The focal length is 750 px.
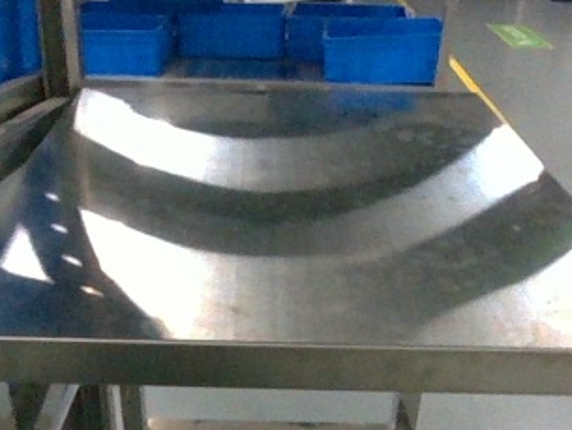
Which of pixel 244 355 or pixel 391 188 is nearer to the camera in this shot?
pixel 244 355

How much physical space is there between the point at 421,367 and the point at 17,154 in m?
0.509

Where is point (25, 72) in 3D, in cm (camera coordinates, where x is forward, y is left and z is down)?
(105.9, 36.8, -20.0)

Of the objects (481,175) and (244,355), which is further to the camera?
(481,175)

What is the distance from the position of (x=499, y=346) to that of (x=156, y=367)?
0.228m

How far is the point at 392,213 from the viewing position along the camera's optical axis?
0.705m

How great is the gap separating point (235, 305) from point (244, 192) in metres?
0.218

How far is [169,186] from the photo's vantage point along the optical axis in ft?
2.448

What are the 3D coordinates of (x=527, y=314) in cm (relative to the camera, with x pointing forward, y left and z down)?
(54.1, -16.9, 7.1)

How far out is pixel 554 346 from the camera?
50.5cm

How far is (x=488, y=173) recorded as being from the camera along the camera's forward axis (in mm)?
805

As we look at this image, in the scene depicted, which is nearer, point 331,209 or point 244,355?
point 244,355

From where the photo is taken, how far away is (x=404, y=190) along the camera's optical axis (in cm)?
75.5

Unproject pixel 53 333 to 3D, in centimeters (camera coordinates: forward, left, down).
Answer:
(49.2, 15.7, 8.0)

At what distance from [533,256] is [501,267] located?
40mm

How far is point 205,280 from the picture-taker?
0.571m

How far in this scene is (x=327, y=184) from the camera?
767 millimetres

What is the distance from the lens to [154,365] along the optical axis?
494 millimetres

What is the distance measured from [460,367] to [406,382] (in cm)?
3.7

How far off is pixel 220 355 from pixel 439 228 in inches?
10.48

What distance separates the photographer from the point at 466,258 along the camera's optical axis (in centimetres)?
62.4
